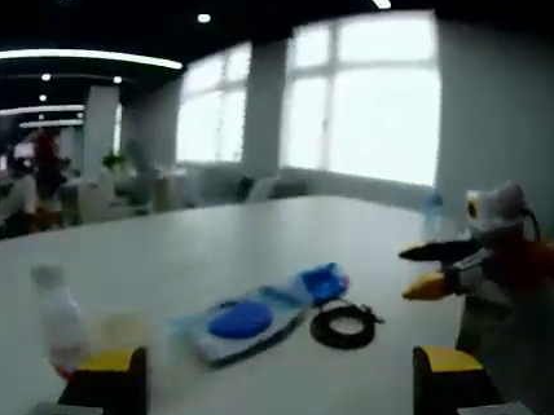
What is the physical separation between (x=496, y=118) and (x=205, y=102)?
12.771 ft

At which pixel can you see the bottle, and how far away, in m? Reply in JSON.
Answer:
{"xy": [57, 321], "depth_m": 0.165}

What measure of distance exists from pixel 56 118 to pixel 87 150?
1.22 meters

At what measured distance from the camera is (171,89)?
15.262 feet

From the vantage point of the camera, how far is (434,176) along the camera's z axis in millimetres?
2122

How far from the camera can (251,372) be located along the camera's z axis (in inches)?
11.78

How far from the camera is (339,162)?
2.73 m

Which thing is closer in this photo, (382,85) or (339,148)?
(382,85)

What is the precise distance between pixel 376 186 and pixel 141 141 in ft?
16.79

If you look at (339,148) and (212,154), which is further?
(212,154)

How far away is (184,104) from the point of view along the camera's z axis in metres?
4.42

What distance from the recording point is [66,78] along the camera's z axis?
3.69 m

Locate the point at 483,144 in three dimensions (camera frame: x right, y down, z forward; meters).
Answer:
(1.695, -0.575, 1.764)

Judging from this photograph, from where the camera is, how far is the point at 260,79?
328.5cm

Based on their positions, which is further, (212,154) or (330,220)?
(212,154)

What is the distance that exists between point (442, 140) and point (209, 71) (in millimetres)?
3537

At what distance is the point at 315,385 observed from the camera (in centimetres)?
28.0

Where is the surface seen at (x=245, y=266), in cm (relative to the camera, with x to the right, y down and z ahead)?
(-7.7, 14.3, 65.0)
